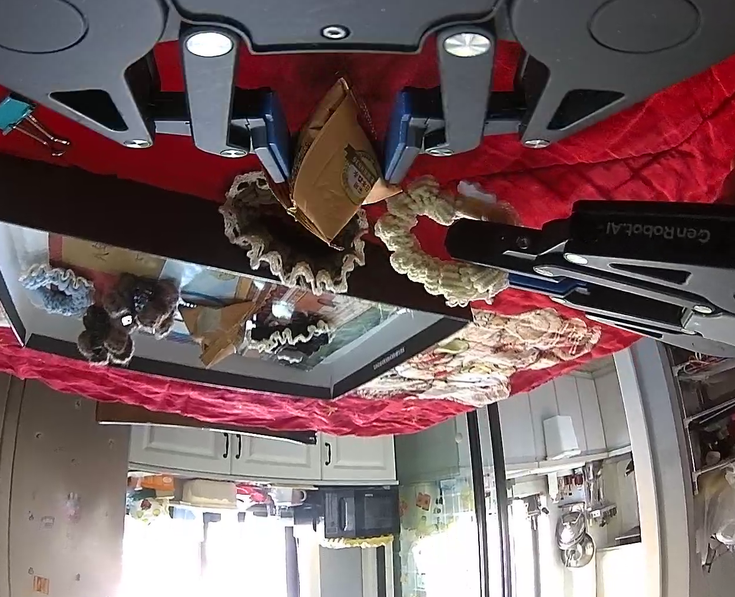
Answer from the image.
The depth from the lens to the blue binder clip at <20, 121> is 5.7 in.
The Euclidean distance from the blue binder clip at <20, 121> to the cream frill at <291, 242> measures 6.1 in.
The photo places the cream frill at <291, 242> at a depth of 8.8 in.
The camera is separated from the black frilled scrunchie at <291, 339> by 13.0 in.
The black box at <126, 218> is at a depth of 7.6 in.
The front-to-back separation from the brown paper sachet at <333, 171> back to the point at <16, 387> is 36.3 in.
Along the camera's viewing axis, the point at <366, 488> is 83.0 in out.
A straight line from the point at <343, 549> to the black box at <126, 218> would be 99.2 in long.
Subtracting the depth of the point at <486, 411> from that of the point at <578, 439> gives 37.1 in.
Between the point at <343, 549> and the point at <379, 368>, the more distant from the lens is the point at <343, 549>.
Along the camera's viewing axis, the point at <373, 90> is 6.6 in out.
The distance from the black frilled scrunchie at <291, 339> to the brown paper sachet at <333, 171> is 8.6 in.
